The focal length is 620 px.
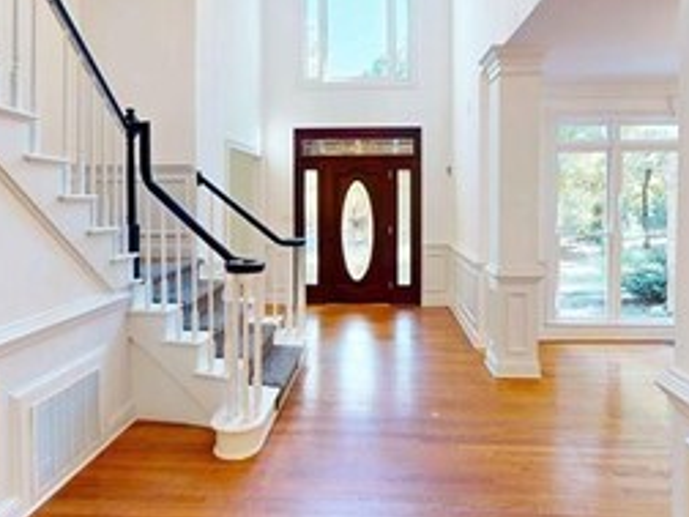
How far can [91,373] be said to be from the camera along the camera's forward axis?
3.05 metres

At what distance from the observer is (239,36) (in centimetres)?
611

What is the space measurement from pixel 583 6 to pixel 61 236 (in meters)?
2.87

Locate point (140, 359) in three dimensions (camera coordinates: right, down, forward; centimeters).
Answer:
(-111, 54, 349)

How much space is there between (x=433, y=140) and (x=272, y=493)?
5.19 m

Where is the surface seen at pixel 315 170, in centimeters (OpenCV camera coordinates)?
(-33, -108, 731)

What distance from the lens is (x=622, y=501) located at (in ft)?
8.82

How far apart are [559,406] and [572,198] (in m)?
2.62

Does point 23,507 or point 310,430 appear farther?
point 310,430

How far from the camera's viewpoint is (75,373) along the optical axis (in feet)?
9.50

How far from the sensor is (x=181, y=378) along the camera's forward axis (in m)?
3.46

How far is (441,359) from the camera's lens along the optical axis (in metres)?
4.98

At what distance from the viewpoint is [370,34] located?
7140 mm

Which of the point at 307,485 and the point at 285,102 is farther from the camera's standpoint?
the point at 285,102

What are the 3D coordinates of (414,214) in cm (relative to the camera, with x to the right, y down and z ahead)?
(84, -56, 730)

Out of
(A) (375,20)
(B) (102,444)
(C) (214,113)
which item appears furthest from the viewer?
(A) (375,20)

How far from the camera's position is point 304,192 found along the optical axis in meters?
7.33

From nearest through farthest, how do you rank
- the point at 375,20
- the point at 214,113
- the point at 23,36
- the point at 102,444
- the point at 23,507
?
1. the point at 23,507
2. the point at 102,444
3. the point at 23,36
4. the point at 214,113
5. the point at 375,20

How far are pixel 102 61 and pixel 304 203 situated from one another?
3.06 m

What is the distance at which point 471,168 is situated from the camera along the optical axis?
5.82 metres

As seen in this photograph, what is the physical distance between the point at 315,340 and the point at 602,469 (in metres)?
3.06

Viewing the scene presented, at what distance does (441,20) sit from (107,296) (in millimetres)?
5369

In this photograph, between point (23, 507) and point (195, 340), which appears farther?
point (195, 340)
